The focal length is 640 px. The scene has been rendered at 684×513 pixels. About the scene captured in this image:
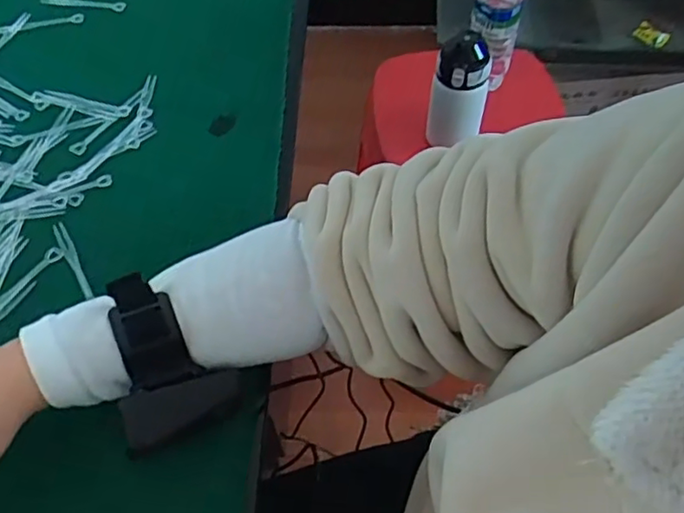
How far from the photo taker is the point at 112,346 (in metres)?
0.355

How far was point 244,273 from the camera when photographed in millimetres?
385

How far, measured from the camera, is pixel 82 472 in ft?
1.535

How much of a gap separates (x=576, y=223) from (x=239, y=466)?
33.5cm

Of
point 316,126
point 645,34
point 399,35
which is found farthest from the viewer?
point 399,35

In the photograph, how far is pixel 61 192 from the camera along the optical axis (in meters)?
0.490

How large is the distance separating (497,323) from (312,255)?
116 millimetres

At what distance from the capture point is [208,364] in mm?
384

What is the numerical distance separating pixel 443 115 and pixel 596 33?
374 mm

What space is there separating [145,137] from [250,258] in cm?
19.4

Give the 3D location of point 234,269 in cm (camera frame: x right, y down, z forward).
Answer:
(-6.5, 0.8, 38.6)

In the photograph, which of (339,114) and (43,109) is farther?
(339,114)

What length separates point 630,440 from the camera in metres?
0.163

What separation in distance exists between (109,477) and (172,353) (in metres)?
0.169

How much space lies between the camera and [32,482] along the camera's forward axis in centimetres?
45.4

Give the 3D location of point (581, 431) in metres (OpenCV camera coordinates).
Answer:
(0.095, 0.070, 0.253)

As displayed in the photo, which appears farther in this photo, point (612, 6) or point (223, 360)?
point (612, 6)

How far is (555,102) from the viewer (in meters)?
1.375

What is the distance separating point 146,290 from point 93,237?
127 mm

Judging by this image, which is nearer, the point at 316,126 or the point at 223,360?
the point at 223,360

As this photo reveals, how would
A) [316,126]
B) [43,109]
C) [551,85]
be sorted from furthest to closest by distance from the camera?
[316,126]
[551,85]
[43,109]

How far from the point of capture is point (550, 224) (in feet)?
0.961

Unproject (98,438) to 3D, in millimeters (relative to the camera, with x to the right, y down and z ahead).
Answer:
(-182, 137, 476)
